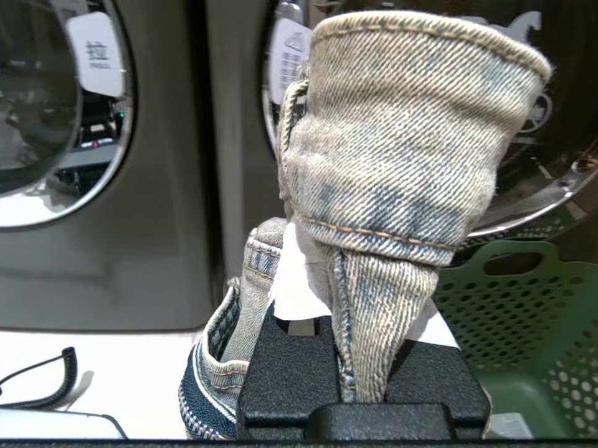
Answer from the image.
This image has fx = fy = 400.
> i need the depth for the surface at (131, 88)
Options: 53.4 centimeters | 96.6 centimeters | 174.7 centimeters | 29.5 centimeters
53.4 centimeters
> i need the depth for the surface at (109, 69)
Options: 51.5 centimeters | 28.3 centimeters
51.5 centimeters
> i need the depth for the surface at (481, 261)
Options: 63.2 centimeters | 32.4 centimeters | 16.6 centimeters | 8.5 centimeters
63.2 centimeters
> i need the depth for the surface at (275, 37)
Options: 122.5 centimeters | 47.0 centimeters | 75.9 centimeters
47.0 centimeters
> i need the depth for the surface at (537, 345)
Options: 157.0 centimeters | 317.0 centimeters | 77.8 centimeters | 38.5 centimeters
77.8 centimeters
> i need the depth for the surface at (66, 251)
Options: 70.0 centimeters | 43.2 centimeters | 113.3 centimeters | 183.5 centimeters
70.0 centimeters
